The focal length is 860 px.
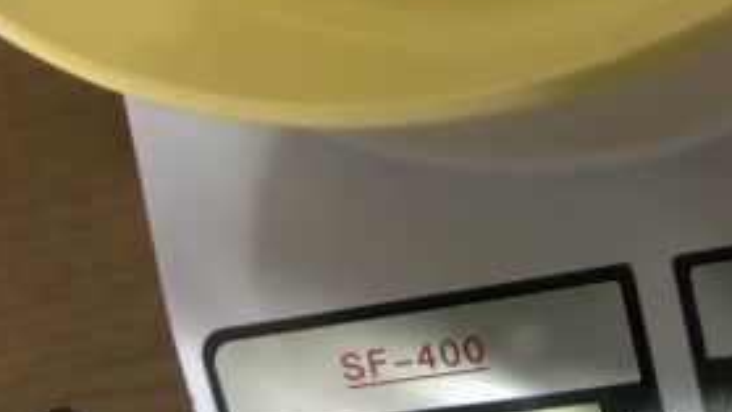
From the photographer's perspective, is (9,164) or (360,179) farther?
(9,164)

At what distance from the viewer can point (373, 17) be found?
92mm

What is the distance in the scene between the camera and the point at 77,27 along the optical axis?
0.071 meters

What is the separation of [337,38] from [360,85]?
0.018 metres

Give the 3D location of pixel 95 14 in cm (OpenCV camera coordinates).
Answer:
(-2.3, -1.6, 7.3)

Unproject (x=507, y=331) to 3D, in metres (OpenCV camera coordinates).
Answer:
(0.021, 0.018, 0.123)

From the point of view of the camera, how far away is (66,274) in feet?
0.568

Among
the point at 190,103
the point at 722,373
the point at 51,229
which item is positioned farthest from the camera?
the point at 51,229

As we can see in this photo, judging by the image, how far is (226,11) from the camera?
0.274 feet

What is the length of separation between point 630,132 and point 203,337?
0.245 feet

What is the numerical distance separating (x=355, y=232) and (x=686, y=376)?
5.1 cm

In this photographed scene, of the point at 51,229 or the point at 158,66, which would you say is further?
the point at 51,229

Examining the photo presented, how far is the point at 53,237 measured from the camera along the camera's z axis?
173 millimetres

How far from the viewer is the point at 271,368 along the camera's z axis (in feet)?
0.449

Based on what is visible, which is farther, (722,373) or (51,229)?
(51,229)

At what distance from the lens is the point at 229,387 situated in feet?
0.459

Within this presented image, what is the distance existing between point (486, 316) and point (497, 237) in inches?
0.46

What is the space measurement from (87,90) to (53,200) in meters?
0.023

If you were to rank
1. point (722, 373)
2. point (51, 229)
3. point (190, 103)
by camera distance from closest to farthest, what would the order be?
point (190, 103), point (722, 373), point (51, 229)

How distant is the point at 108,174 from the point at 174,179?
3.5 cm

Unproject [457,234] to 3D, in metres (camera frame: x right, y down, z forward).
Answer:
(0.013, 0.004, 0.123)

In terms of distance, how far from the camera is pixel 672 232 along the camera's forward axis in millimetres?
112

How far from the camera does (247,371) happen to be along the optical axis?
0.138 m
